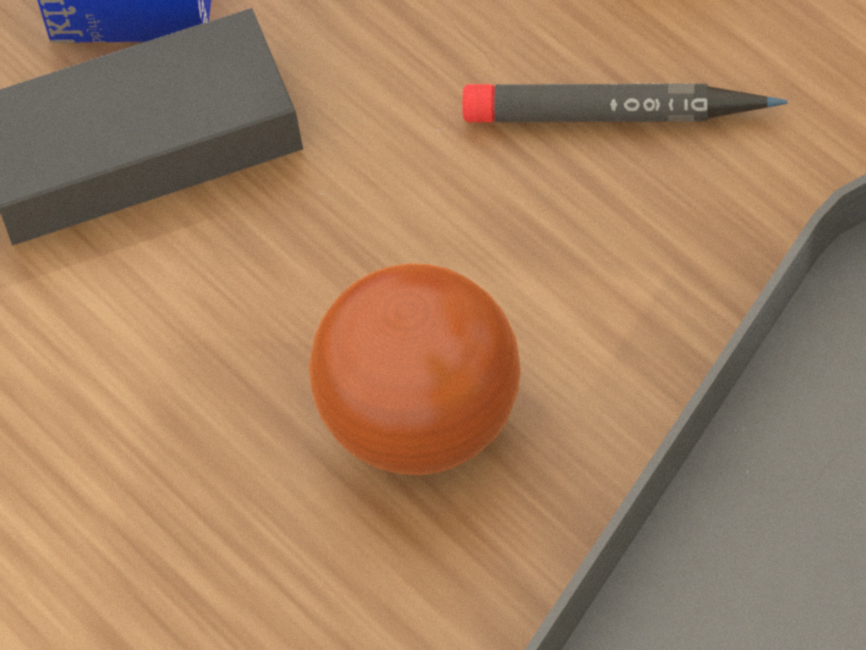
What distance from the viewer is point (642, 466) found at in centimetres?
74.3

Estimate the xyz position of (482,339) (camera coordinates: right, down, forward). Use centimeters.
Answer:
(1.3, 0.4, 71.2)

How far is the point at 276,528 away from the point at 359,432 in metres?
0.045

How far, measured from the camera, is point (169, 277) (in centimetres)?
79.1

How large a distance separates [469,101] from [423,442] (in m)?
0.135

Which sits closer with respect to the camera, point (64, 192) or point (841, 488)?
point (841, 488)

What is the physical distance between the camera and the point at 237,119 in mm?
796

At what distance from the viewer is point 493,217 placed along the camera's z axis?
794mm

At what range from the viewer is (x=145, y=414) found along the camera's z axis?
76.6 centimetres

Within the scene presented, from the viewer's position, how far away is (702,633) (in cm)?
71.1

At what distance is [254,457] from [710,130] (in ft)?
0.555

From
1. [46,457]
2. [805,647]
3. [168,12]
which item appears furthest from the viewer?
[168,12]

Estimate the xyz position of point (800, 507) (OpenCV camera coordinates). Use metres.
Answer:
(0.098, 0.049, 0.729)

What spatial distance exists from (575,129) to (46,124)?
0.156 metres

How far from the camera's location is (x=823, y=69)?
814 millimetres

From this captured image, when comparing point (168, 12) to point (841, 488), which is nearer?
point (841, 488)

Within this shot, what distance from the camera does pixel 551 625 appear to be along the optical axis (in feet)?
2.277
